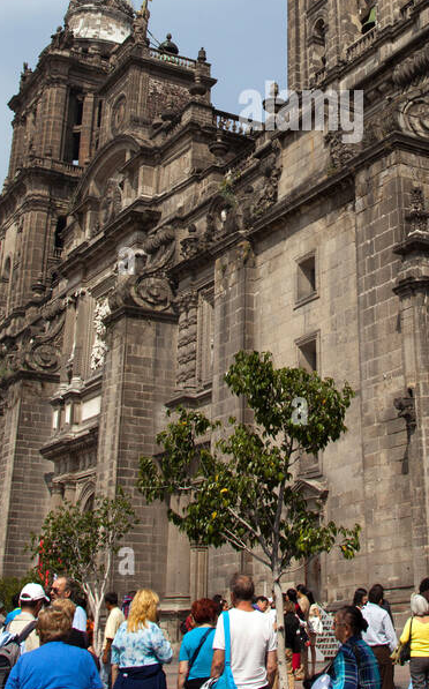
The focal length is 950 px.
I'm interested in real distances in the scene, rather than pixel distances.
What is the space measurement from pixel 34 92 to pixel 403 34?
128 feet

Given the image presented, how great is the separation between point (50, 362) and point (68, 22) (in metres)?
27.0

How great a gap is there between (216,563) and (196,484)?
56.6 ft

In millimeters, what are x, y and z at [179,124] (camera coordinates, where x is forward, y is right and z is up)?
(40048, -1556, 9336)

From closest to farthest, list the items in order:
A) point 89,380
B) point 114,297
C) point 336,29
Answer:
1. point 336,29
2. point 114,297
3. point 89,380

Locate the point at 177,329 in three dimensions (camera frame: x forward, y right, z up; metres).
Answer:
(36.02, -1.37, 0.62)

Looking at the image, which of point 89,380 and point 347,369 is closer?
point 347,369

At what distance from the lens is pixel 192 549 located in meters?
32.4

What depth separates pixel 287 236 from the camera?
2731 cm

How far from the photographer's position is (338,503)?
23688mm

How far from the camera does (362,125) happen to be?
26.0 metres

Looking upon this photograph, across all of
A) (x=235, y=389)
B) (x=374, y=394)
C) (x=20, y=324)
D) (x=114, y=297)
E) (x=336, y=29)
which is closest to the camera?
(x=235, y=389)

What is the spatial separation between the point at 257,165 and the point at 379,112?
583 cm

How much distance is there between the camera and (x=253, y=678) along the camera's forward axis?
8.30 meters

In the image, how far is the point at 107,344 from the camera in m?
37.2

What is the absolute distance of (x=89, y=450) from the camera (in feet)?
141

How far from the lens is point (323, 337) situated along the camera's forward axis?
82.4 feet

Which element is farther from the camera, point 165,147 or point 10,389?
point 10,389

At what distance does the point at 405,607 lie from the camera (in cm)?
2038

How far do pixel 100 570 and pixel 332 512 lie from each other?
10834mm

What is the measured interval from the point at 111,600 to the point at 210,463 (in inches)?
194

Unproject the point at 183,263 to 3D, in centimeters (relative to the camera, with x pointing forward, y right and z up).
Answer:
(3442, -110, 291)

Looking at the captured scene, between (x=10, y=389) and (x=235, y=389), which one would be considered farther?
(x=10, y=389)
